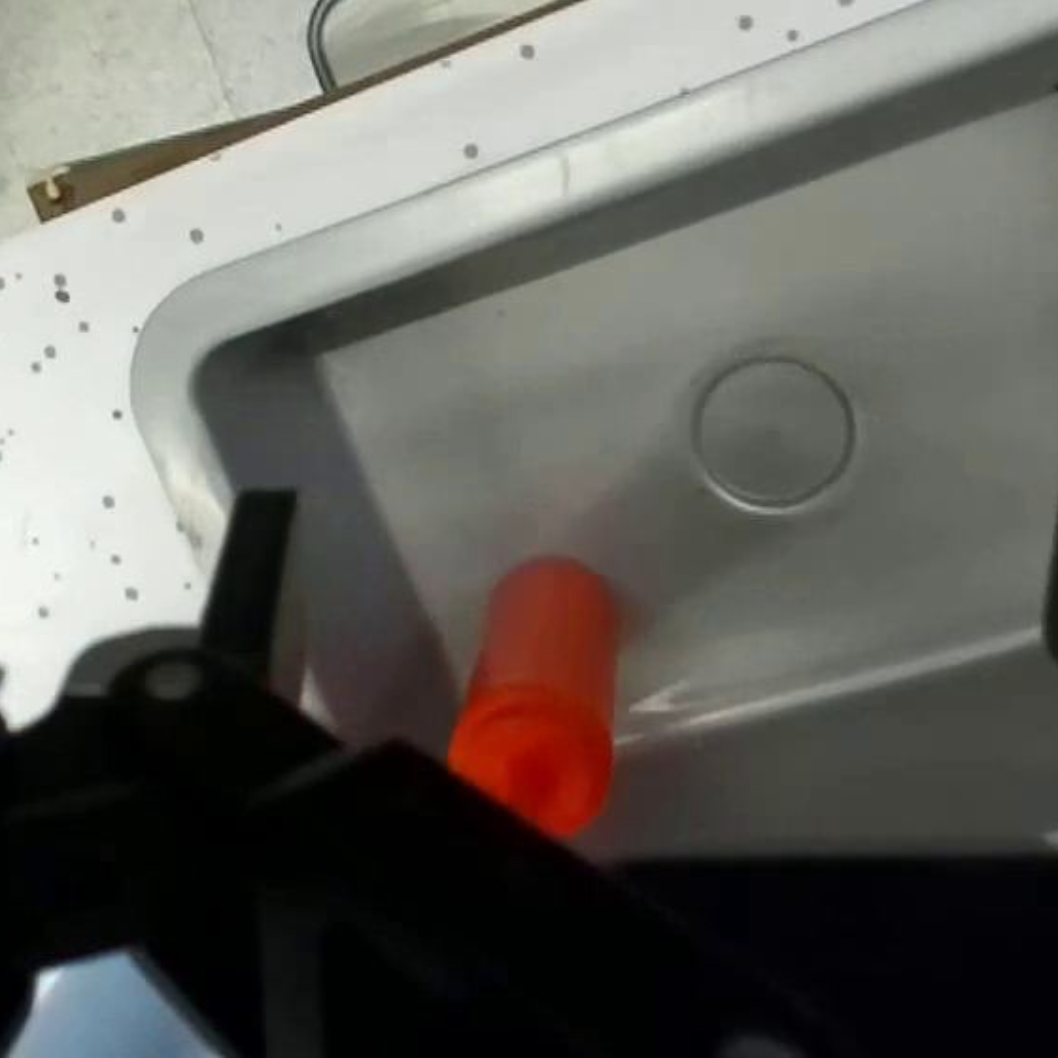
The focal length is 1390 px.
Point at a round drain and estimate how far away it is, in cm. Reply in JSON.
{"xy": [771, 422], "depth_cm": 34.4}
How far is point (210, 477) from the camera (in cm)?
30.1
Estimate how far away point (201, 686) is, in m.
0.112
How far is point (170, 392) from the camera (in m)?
0.297
